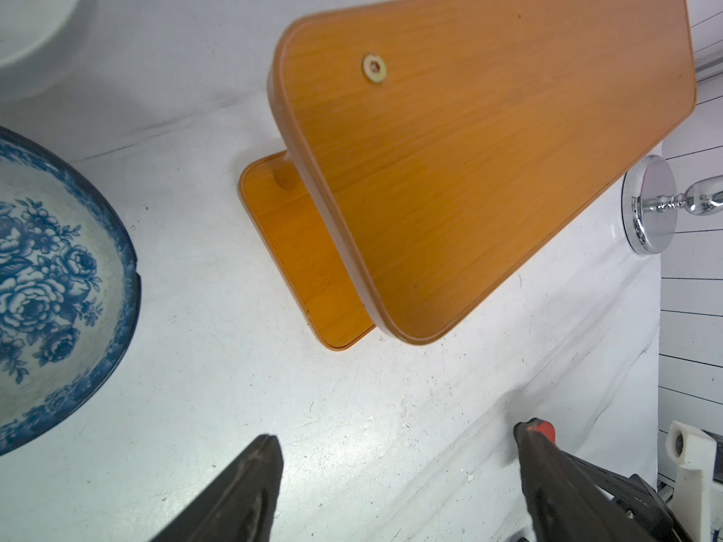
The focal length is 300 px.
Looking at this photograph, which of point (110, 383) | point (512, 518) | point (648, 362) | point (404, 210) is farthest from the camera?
point (648, 362)

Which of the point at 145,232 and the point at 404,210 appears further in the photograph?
the point at 145,232

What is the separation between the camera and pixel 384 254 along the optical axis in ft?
0.31

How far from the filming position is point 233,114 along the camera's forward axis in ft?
0.68

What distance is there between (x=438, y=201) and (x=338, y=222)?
0.119ft

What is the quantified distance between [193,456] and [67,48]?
0.728 feet

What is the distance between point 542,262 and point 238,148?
12.99 inches

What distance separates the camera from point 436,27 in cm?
10.0

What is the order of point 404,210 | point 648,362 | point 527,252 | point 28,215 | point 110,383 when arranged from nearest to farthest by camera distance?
point 404,210 < point 527,252 < point 28,215 < point 110,383 < point 648,362

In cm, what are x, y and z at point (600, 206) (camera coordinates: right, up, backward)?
(33.4, 8.5, -39.4)

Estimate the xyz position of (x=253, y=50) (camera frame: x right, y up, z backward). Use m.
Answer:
(-0.071, 0.138, -0.212)

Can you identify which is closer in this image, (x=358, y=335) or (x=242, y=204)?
(x=242, y=204)

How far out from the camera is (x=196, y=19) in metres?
0.20

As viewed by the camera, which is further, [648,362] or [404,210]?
[648,362]

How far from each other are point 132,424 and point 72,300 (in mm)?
72

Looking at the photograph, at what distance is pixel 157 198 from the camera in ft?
0.63

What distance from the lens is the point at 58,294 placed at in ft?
0.55

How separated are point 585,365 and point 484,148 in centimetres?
41.2

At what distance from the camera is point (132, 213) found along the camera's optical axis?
0.19 m

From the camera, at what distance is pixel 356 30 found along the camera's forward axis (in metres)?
0.09

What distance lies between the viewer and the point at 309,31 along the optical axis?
0.271ft

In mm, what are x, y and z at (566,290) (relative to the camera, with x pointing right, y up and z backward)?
(263, -24, -364)

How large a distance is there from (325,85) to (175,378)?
18.5cm
